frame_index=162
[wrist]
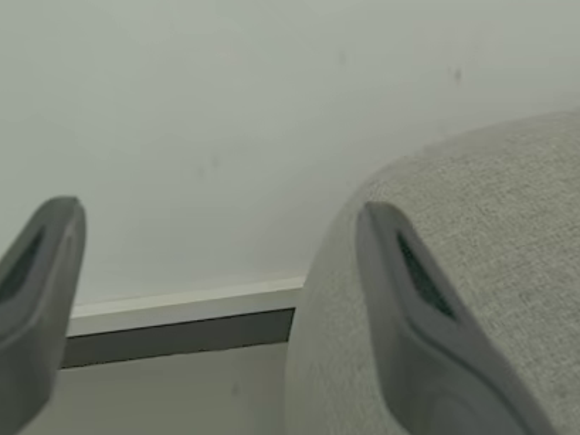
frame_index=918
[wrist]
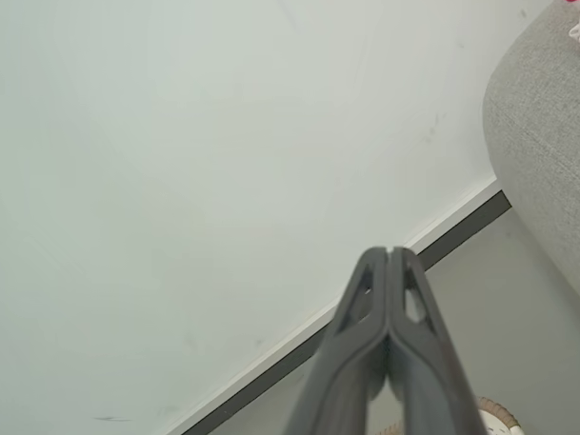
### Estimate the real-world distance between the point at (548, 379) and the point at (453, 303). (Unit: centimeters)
21.4

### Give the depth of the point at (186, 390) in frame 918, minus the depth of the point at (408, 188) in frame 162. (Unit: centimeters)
66.9

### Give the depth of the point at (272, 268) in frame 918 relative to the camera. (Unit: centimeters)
81.4

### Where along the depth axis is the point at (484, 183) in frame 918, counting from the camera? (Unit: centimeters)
71.8

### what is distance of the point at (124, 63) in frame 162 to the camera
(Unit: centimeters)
50.5

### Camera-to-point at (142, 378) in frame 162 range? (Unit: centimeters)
64.8

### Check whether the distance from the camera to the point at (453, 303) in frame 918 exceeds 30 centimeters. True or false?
true

